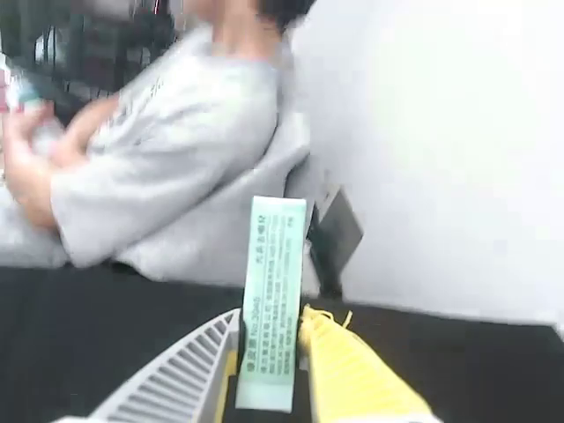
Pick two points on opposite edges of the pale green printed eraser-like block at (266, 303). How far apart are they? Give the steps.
True size ≈ 1.6 cm
Opposite edges: (244, 302), (299, 306)
Size in the image = sqrt((299 - 244)^2 + (306 - 302)^2) = 55 px
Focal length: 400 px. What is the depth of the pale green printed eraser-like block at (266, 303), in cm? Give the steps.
Distance = focal length * true size / size in the image = 400 * 1.6 / 55 = 11.6 cm
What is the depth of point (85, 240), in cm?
54.0
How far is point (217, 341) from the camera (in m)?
0.11
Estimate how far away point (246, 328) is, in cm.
12.0
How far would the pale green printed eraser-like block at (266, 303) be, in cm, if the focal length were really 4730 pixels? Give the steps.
Distance = focal length * true size / size in the image = 4730 * 1.6 / 55 = 137.6 cm
